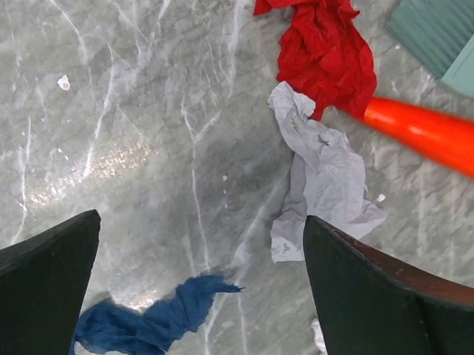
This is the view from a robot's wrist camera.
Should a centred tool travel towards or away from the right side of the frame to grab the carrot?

towards

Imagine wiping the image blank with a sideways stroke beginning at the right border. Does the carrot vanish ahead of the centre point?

yes

